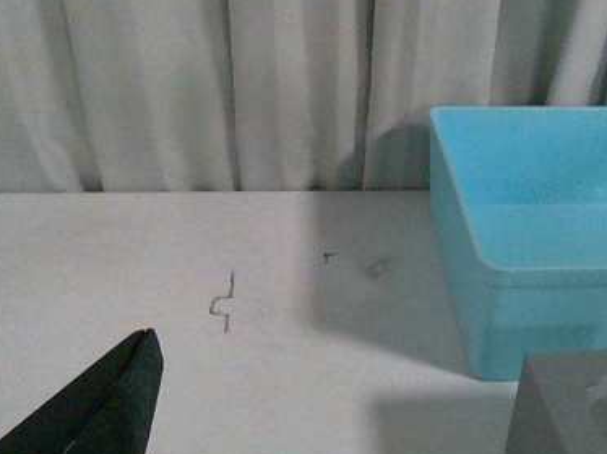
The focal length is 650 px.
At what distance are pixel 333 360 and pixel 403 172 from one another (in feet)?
0.79

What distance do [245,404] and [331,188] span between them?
0.914 feet

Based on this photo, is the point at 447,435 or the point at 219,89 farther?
the point at 219,89

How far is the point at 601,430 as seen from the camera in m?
0.30

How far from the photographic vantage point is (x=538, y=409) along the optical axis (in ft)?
1.07

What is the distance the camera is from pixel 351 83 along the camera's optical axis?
57.3cm

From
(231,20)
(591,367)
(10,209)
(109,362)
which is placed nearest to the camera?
(109,362)

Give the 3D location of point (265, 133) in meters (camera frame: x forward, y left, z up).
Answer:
(0.607, 0.035, 0.087)

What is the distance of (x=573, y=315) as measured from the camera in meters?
0.39

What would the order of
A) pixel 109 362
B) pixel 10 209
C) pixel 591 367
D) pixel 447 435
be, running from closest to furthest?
pixel 109 362
pixel 591 367
pixel 447 435
pixel 10 209

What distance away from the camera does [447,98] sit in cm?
57.7

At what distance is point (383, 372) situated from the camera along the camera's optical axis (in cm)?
44.6

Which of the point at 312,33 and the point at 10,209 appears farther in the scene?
the point at 10,209

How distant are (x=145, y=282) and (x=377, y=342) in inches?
7.73

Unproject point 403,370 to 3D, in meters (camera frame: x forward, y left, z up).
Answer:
(0.447, -0.069, -0.099)

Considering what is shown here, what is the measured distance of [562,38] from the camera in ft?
1.81

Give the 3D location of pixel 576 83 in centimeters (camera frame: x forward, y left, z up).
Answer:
(57.3, -25.1, 13.2)

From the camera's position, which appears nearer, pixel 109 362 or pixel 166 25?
pixel 109 362

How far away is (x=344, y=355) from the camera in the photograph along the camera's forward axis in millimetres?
461

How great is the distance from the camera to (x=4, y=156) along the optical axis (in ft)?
2.05

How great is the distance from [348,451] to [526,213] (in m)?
0.32

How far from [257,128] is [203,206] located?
0.301 ft

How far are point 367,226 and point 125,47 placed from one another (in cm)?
26.0
